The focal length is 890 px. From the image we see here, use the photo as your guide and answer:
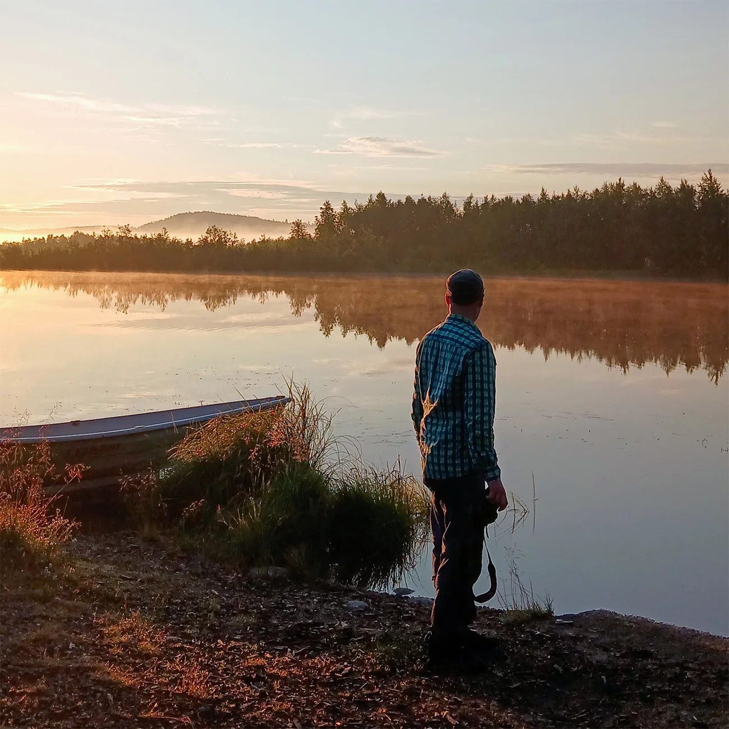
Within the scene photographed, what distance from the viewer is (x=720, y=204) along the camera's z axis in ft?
172

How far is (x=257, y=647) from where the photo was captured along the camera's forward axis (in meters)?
4.99

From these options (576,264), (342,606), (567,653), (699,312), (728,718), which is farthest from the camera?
(576,264)

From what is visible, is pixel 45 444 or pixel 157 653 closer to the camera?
pixel 157 653

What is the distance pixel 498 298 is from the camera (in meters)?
40.2

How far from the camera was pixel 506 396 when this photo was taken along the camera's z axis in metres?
15.5

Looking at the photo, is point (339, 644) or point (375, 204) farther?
point (375, 204)

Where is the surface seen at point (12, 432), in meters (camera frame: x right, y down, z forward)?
(-3.51, 0.67, 8.91)

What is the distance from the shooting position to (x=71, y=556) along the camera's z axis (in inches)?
253

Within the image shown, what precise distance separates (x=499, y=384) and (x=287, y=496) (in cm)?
940

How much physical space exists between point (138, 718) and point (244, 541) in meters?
3.38

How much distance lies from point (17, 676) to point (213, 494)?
4299 millimetres

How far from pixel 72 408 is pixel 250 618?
8.96 m

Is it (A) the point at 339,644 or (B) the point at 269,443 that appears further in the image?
(B) the point at 269,443

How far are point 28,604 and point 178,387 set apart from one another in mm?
10392

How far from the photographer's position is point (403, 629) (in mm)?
5504

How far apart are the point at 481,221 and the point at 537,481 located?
177 ft

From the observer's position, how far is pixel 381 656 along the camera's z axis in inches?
191

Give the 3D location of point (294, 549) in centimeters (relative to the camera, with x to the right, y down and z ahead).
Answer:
(-57, 149, 719)

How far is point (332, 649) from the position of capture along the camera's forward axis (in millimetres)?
5062

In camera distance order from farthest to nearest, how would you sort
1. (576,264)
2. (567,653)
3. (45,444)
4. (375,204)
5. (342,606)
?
(375,204)
(576,264)
(45,444)
(342,606)
(567,653)

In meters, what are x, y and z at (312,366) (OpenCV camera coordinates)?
(-1.07, 0.04, 18.25)

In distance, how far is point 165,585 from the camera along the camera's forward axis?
610 cm
